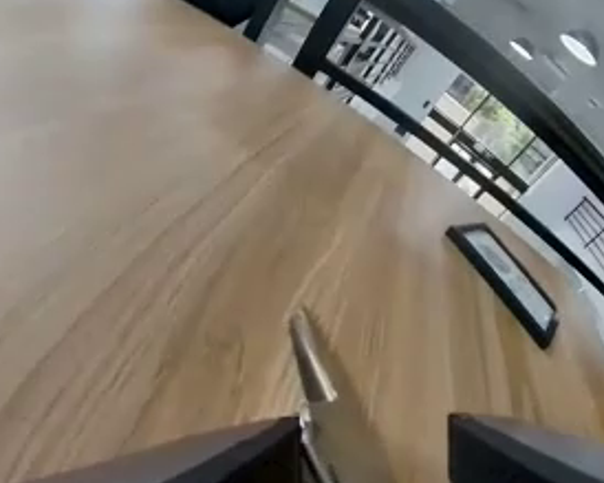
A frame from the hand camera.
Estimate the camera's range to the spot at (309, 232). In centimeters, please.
About 29.0 cm

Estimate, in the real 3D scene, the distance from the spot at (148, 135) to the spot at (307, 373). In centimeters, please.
About 23.6 cm

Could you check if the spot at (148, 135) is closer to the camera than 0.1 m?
Nope

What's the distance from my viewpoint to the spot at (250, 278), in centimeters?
About 22.4 cm

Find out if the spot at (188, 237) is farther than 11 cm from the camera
Yep

